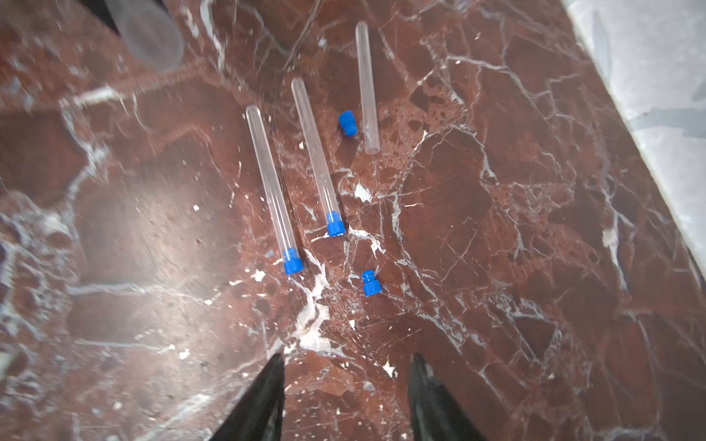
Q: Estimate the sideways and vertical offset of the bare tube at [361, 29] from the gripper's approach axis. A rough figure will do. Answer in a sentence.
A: Shift 2 cm right and 15 cm up.
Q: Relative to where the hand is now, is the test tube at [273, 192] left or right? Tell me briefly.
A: Left, I think.
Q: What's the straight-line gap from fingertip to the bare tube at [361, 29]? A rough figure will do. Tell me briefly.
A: Approximately 33 cm.
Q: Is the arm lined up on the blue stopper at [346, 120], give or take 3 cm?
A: no
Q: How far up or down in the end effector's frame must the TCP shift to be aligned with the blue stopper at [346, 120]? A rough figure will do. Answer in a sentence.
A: You'd move 6 cm up.
